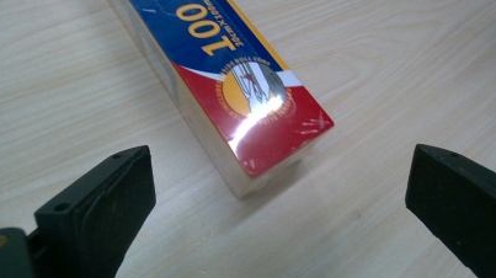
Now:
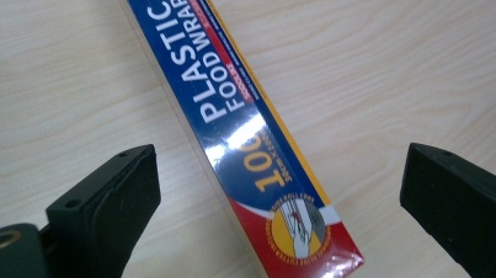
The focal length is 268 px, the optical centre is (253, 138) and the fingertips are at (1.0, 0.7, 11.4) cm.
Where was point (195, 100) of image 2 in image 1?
out of view
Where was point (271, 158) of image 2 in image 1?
[219, 25]
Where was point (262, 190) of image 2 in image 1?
[210, 54]
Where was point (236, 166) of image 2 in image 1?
[180, 33]
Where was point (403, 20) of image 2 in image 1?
out of view
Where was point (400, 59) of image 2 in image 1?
out of view
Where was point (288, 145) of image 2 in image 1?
[238, 16]
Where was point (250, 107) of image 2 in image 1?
out of view
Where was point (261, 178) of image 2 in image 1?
[208, 44]
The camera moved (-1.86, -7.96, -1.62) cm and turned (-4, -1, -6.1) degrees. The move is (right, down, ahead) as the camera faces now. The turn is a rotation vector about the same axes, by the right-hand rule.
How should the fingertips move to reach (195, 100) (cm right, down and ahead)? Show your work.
Same point in image 1: out of view, so can't triangulate
Depth ≈ 15.2 cm
Right of the camera = (x - centre x) × depth / focal length = (195 - 253) × 15.2 / 268 = -3.3 cm
Down from the camera = (y - centre y) × depth / focal length = (100 - 138) × 15.2 / 268 = -2.2 cm
From the fingertips = (right, down, depth) - fingertips = (-3.3, -2.2, 15.2) - (1.0, 0.7, 11.4) = (-4.3, -2.9, 3.8) cm
Is that point where the fingertips would close? no
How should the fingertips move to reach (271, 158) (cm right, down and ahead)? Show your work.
Same point in image 1: (219, 25)
Lens distortion: small
Without the rotation = (219, 25) rotated by (4, 1, 6.1) degrees = (236, 0)
Shift in y = 0 - 158 = -158 px
Pixels from centre = 0 - 138 = -138 px
Depth = (focal length × move down - pixels from centre × move ahead) / shift = (268 × (-7.96) - (-138) × (-1.62)) / (-158) = (-2133.28 - 223.56) / (-158) = -2356.84 / (-158) = 14.9 cm
Right of the camera = (x - centre x) × depth / focal length = (271 - 253) × 14.9 / 268 = 1.0 cm
Down from the camera = (y - centre y) × depth / focal length = (158 - 138) × 14.9 / 268 = 1.1 cm
From the fingertips = (right, down, depth) - fingertips = (1.0, 1.1, 14.9) - (1.0, 0.7, 11.4) = (0.0, 0.4, 3.5) cm
Is that point where the fingertips would close? no
